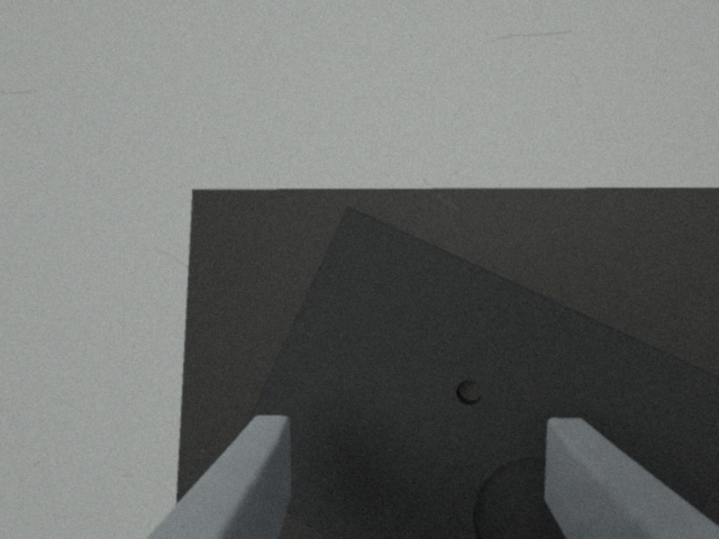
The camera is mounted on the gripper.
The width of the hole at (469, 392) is 0.8 cm.
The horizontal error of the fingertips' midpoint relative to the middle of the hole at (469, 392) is 1.5 cm.
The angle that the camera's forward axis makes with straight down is 14 deg.
